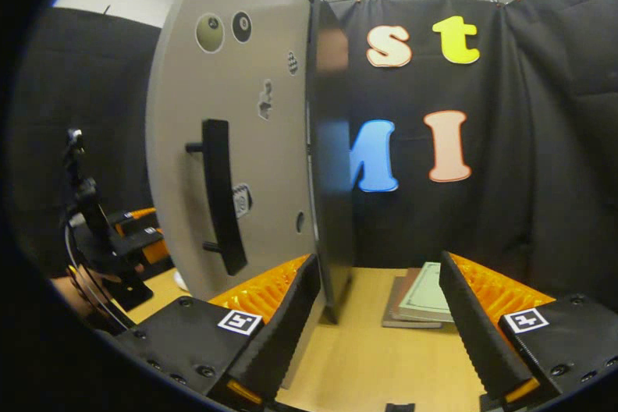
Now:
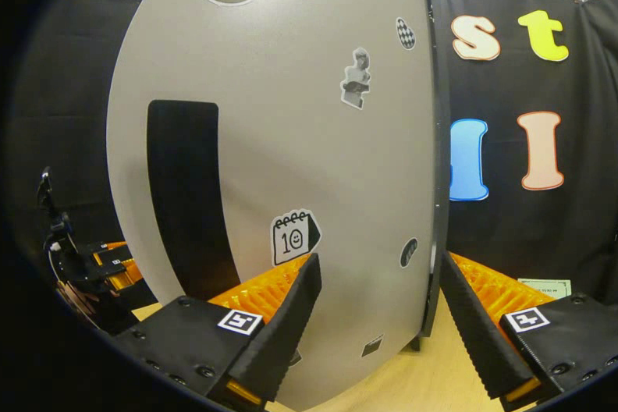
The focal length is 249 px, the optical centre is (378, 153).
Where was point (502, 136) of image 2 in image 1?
[409, 135]
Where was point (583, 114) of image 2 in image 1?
[492, 111]
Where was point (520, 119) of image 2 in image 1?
[427, 118]
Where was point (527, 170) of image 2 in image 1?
[433, 164]
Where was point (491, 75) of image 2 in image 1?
[401, 80]
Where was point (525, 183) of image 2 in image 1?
[432, 176]
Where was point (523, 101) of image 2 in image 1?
[430, 102]
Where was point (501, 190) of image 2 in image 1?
[410, 182]
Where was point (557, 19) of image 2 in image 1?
[472, 24]
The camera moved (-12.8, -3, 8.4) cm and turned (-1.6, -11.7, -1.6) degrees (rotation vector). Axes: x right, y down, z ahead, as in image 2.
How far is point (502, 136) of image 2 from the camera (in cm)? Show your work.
Match in image 1: (409, 135)
Lens distortion: too large to triangulate
Estimated depth ≈ 75.2 cm
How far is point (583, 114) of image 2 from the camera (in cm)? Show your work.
Match in image 1: (492, 111)
Lens distortion: too large to triangulate
Estimated depth ≈ 65.5 cm
